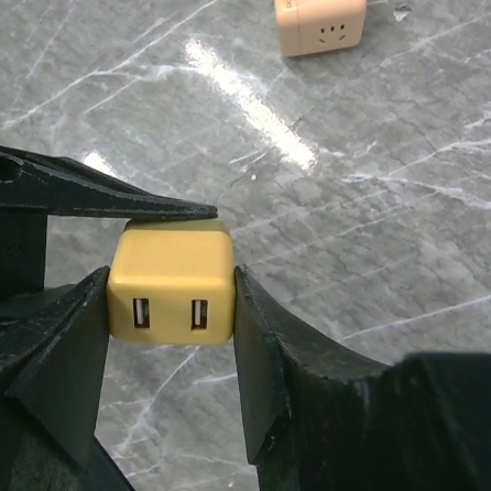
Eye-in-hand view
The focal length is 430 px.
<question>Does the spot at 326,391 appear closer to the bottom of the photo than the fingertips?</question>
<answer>Yes.</answer>
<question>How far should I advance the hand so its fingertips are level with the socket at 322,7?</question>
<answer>20.3 cm.</answer>
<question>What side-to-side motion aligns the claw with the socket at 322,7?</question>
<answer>Right by 9.1 cm.</answer>
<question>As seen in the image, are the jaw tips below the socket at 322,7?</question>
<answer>Yes.</answer>
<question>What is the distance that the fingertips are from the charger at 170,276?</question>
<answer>2.0 cm.</answer>
